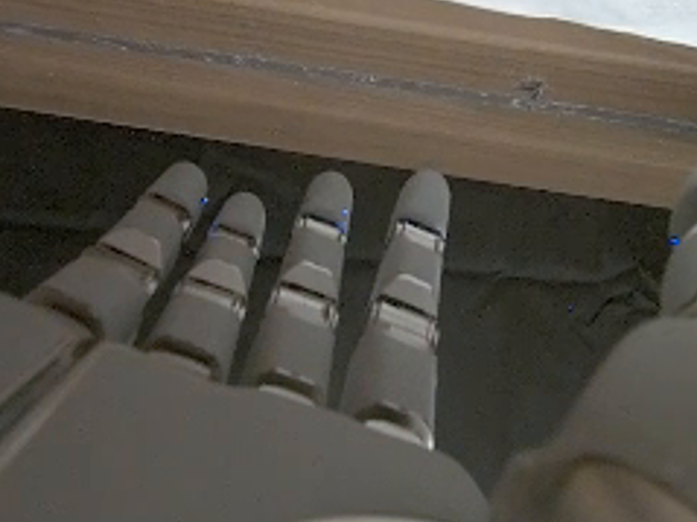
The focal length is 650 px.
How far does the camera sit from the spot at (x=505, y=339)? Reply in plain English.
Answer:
Maybe 24 inches.
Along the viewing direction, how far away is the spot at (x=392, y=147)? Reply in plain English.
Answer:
Around 20 inches.
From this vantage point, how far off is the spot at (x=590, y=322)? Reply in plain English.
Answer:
It's 24 inches away.
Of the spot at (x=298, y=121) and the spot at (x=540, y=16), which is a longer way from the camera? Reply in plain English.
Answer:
The spot at (x=298, y=121) is further.
